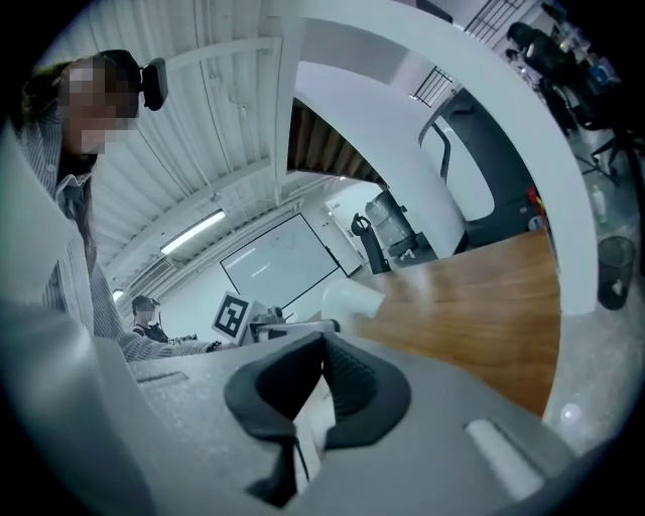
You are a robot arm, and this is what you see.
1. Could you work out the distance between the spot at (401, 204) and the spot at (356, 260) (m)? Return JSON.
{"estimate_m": 2.19}
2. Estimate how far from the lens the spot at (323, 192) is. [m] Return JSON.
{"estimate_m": 3.93}
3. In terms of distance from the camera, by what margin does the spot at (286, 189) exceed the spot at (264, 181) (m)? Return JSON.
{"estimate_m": 0.51}
